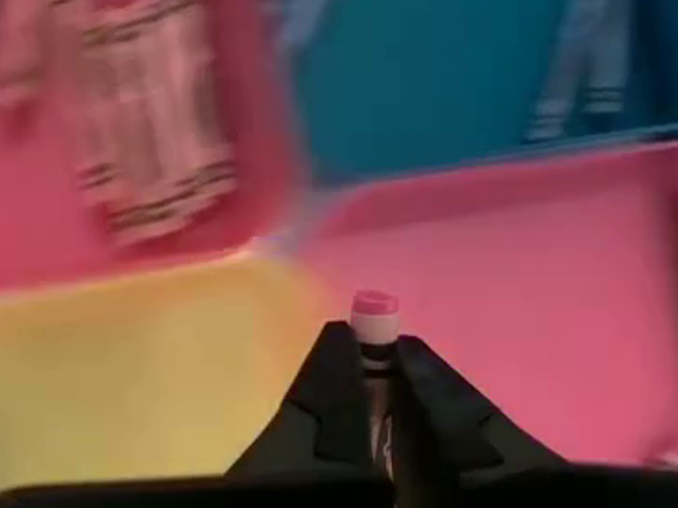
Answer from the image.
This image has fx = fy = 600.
Which one's nearer, the pink tray @ column 553, row 313 or the spot at pixel column 460, row 440? Answer: The spot at pixel column 460, row 440
Is the distance from the camera to the blue tray @ column 460, row 54 smaller than the distance from the camera to the spot at pixel column 145, row 76? Answer yes or no. Answer: No
does the spot at pixel column 215, row 309 sit further than 10cm away from the lens
Answer yes or no. Answer: Yes
